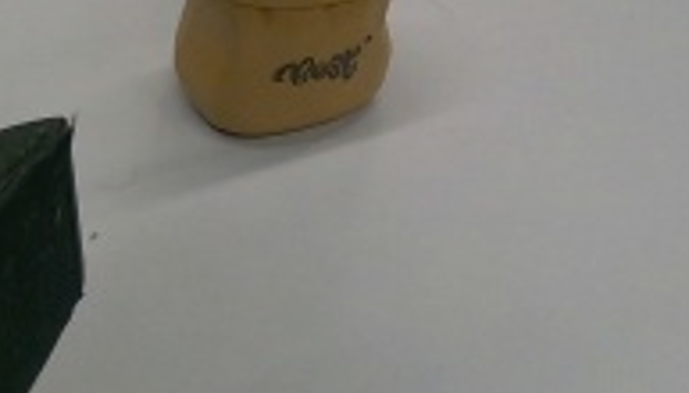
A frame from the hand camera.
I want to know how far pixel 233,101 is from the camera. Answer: About 28.4 cm
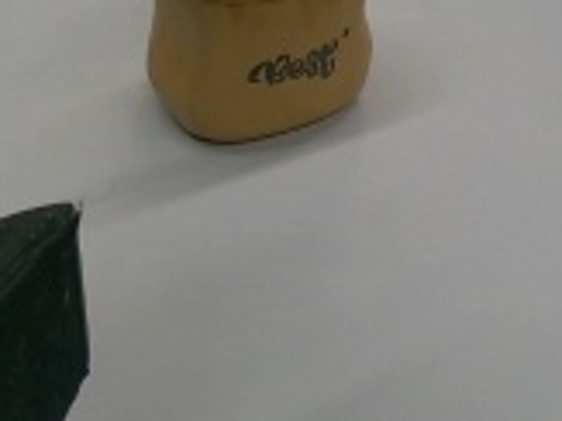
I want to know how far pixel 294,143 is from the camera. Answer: About 28.2 cm
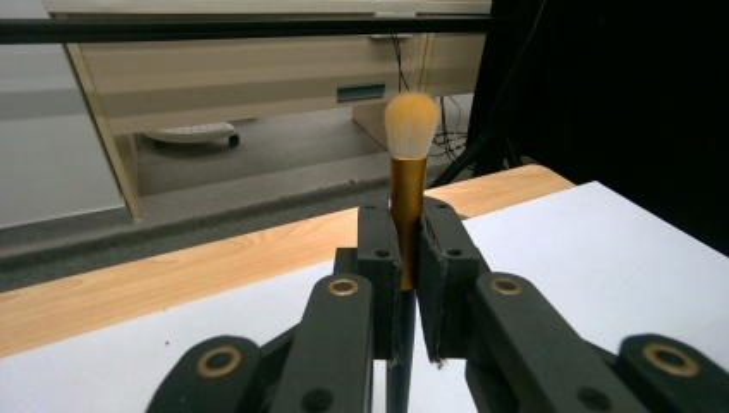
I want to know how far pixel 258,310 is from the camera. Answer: About 33.3 cm
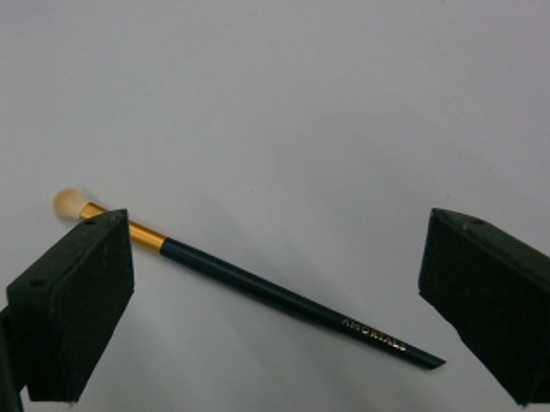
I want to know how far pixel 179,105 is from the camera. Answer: About 17.9 cm
